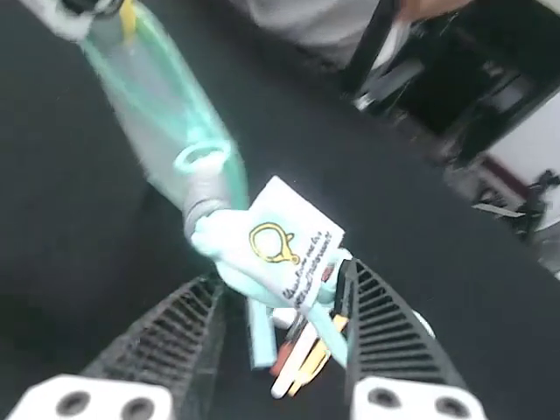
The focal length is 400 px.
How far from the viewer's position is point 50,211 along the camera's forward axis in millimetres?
349

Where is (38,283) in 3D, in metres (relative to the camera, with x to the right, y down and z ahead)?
(-0.189, 0.063, 0.318)

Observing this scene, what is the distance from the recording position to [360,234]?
0.43 m

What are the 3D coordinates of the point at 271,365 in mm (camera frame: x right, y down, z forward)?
(-3, 136, 336)

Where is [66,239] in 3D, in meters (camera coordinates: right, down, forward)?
(-0.179, 0.030, 0.341)

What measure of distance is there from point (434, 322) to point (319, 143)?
0.765 feet

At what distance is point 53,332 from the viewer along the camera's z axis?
30.4cm

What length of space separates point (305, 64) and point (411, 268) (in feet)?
1.01

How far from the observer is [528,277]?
18.28 inches

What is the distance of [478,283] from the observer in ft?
1.44

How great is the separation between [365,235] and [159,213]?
21.6cm

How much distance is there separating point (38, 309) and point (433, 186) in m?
0.44

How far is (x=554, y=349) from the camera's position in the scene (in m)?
0.42

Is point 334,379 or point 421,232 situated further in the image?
point 421,232

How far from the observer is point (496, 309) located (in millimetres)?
430

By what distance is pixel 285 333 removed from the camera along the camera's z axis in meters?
0.35

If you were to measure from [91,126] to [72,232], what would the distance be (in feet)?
0.39

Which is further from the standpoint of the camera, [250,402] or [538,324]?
[538,324]

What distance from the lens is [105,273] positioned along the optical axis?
336 mm

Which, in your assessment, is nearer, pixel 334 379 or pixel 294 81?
pixel 334 379

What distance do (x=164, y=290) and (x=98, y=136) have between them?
0.17 meters
